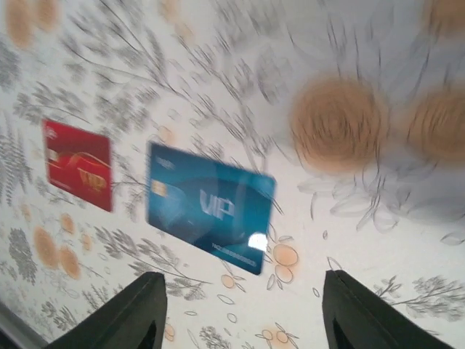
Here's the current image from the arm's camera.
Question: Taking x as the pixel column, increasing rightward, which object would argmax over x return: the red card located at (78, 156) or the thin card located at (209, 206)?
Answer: The thin card.

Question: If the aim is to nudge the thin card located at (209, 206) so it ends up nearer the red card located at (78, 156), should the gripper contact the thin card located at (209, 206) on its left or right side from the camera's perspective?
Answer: Right.

